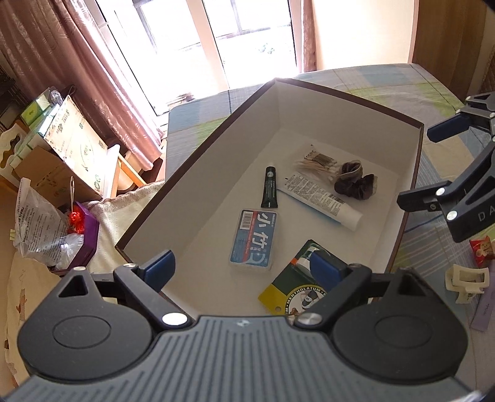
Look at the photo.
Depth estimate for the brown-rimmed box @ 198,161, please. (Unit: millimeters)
roughly 284 millimeters
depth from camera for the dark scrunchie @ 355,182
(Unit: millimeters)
roughly 301 millimeters
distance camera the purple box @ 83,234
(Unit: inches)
roughly 27.5 inches
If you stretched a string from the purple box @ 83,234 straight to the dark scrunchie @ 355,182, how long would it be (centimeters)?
roughly 86.4 centimeters
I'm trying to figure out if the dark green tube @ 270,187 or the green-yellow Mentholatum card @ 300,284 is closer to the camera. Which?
the green-yellow Mentholatum card
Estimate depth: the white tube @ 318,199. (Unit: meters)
roughly 0.317 meters
